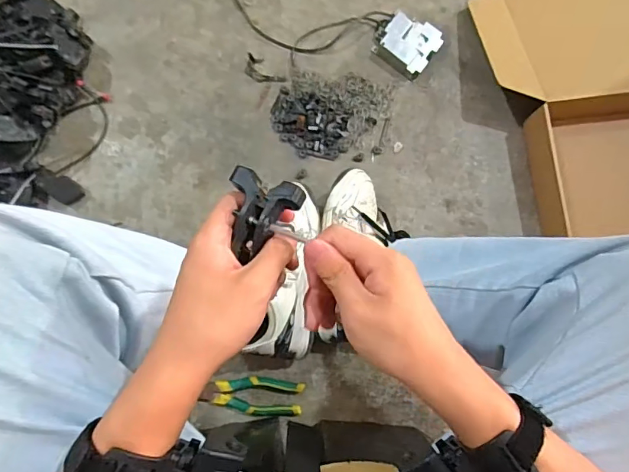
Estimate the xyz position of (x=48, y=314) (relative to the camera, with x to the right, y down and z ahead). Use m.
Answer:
(-0.180, 0.056, 0.349)

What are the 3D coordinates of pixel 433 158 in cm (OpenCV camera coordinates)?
(21.6, -13.7, 83.4)

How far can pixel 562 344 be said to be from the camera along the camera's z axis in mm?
347

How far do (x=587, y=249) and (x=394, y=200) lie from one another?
43.9 cm

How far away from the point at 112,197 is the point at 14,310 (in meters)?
0.519

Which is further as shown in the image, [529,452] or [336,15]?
[336,15]

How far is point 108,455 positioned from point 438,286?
0.380 meters

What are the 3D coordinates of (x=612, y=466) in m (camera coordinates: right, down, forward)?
(0.220, 0.170, 0.311)

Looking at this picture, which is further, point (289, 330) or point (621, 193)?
point (621, 193)

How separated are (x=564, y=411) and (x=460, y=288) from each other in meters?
0.199

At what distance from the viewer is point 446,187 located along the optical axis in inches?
32.58

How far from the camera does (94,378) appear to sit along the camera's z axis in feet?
1.124

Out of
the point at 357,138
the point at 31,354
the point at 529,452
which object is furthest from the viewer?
the point at 357,138

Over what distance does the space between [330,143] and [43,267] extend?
1.778 ft

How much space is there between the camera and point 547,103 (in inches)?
29.34

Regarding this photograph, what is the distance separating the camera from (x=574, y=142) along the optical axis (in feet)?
2.659

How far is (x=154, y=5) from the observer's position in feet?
2.850

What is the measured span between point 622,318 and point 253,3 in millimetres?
780

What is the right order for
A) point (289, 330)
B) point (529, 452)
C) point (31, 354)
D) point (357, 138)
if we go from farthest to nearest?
point (357, 138), point (289, 330), point (31, 354), point (529, 452)

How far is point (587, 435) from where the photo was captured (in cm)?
31.6

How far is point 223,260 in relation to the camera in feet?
0.988

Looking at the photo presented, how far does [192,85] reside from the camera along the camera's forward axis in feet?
2.775

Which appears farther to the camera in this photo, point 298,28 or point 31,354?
point 298,28
